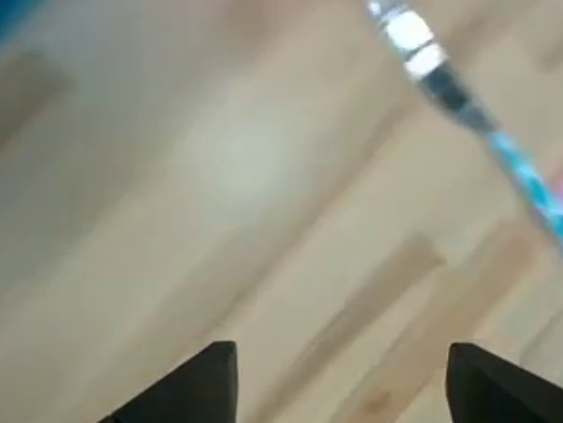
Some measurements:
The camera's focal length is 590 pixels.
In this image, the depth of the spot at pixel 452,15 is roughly 0.35 meters.
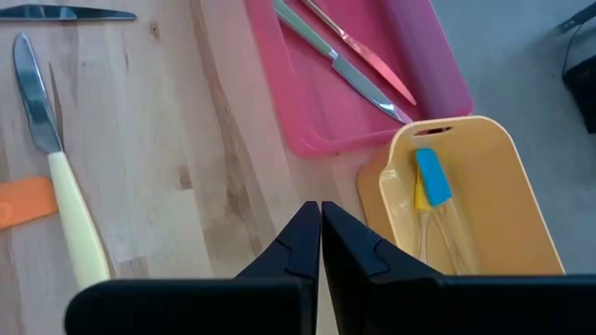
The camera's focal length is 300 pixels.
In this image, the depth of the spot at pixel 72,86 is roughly 0.24 meters.
